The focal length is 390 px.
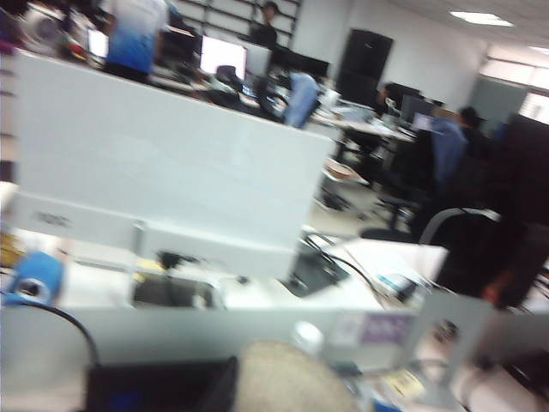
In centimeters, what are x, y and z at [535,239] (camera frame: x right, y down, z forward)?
(63.9, 8.3, 98.6)

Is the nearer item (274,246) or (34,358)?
(34,358)

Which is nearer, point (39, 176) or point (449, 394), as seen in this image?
point (39, 176)

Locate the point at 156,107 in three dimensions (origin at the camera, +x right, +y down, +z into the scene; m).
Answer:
(-0.215, -0.171, 0.671)

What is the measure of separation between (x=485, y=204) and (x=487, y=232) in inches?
3.05

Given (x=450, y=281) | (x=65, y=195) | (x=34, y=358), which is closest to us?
(x=34, y=358)

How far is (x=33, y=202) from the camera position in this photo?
28.35 inches

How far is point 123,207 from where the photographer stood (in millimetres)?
735

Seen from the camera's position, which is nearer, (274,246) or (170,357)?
(170,357)

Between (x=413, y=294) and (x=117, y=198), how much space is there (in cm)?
85.8

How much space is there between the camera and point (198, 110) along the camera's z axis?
679 mm

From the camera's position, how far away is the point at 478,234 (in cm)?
108.1

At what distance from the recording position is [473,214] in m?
1.087

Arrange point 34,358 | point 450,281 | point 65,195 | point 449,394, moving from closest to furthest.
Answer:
1. point 34,358
2. point 65,195
3. point 449,394
4. point 450,281

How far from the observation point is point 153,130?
684mm

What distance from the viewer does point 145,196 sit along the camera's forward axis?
0.730 m

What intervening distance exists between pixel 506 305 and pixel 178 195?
90.4 cm

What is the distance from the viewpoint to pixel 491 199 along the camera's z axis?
1.069 meters

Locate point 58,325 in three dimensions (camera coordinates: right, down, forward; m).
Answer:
(-0.330, 0.175, 0.579)

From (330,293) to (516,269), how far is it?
0.486 meters

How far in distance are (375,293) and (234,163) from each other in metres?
0.620

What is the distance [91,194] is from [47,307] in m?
0.234

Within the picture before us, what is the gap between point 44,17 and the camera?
12.039 feet
